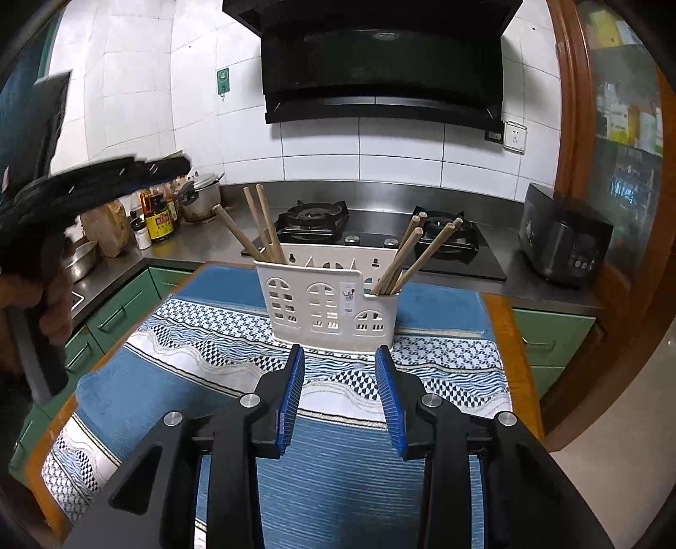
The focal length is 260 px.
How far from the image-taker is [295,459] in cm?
24.7

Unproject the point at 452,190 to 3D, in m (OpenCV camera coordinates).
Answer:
(0.447, -0.375, 0.889)

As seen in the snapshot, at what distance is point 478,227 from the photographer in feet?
2.868

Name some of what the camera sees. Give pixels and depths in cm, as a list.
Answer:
- white utensil holder (327, 302): 33.7 cm

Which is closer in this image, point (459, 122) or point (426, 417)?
point (426, 417)

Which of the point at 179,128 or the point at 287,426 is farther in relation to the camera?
the point at 179,128

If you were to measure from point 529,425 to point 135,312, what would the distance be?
115.2cm

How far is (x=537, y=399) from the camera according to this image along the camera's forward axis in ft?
0.912

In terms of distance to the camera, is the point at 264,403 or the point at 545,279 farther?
the point at 545,279

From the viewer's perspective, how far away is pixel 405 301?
0.492 metres

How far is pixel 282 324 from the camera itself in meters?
0.388

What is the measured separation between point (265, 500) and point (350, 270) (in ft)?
0.924

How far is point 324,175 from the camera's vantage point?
1012mm

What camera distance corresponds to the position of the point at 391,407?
0.084 meters

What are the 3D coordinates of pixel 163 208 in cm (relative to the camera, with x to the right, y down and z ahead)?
(-71.2, -32.5, 86.3)

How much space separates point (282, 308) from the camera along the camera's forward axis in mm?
366

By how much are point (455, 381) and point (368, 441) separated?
15.0cm

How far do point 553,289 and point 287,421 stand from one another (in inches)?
30.29
